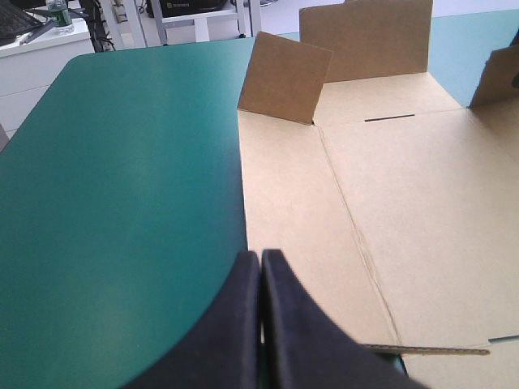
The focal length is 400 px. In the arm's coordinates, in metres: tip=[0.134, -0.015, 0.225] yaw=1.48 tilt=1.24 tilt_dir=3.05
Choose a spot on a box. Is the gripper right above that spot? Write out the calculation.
Box: at (405, 203)
Spot straight below the gripper: below the picture
Offset right in the picture ≈ 0.136 m
Offset up in the picture ≈ 0.194 m
Picture right, in the arm's axes = (cos(yaw), sin(yaw)) = (cos(1.48), sin(1.48)) = (0.091, 0.996)
Picture up, in the arm's axes = (-sin(yaw), cos(yaw)) = (-0.996, 0.091)
Move = offset right × picture right + offset up × picture up = 0.136 × (0.091, 0.996) + 0.194 × (-0.996, 0.091) = (-0.181, 0.153) m
New position = tip + move = (0.134, -0.015) + (-0.181, 0.153) = (-0.047, 0.138) m
Length of the move = √((-0.181)² + 0.153²) = 0.237 m
Lined up (within 0.02 m)? 0.237 ≥ 0.02, so no
